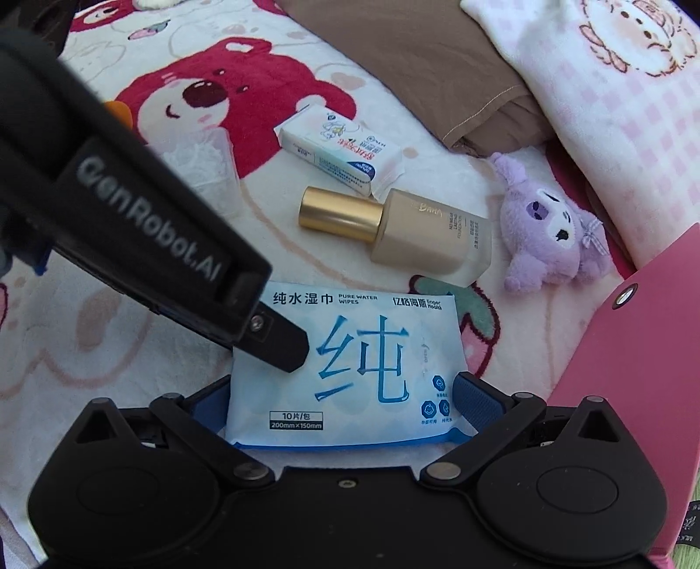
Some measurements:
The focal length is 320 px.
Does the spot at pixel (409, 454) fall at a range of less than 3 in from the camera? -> nope
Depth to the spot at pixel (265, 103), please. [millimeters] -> 229 mm
